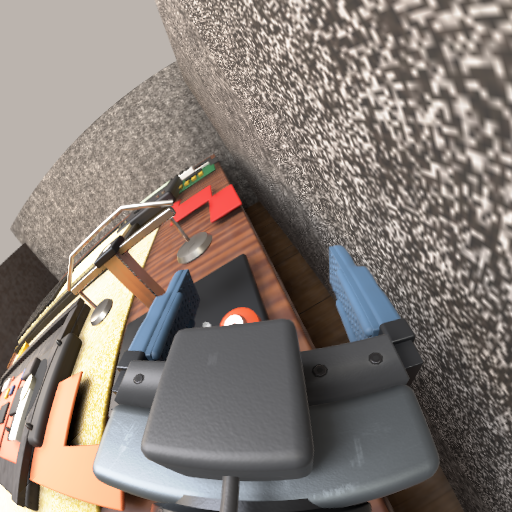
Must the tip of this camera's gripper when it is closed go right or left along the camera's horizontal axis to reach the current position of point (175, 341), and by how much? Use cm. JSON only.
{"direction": "left", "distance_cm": 2.3}

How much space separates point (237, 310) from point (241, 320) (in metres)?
0.02

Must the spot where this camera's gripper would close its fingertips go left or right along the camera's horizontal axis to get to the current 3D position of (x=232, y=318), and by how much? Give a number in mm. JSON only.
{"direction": "left", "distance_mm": 25}

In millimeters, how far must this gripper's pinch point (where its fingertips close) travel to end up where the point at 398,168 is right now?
152

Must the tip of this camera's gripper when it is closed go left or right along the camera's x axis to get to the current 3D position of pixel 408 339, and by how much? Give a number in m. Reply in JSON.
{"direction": "right", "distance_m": 0.054}

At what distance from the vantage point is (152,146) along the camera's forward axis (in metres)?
2.08

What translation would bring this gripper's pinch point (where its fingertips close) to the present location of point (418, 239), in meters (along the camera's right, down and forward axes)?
(0.160, -0.030, 0.037)

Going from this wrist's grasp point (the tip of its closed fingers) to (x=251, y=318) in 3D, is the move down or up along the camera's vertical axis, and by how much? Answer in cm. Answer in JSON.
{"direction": "down", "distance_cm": 4.5}

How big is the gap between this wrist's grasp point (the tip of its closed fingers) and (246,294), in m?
0.17

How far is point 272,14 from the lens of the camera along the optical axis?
15.0cm

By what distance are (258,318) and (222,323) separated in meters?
0.04

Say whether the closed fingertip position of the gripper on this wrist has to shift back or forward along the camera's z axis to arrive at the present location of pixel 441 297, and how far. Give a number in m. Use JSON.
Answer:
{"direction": "forward", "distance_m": 0.035}

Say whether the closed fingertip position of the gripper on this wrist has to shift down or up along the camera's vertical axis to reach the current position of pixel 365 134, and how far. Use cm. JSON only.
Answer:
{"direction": "up", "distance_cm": 12.8}

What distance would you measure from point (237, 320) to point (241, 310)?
0.01 meters

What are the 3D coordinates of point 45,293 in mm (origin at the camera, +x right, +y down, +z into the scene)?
(-2735, 487, 2131)

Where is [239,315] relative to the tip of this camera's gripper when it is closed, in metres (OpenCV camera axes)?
(-0.018, 0.043, 0.057)

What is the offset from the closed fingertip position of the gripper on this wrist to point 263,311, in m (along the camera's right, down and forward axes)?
(0.006, 0.055, 0.122)

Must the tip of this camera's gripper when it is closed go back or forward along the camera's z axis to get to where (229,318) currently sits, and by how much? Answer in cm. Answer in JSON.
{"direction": "forward", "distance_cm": 5.7}

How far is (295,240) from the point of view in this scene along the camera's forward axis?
4.493ft

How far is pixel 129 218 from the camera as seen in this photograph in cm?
119.1
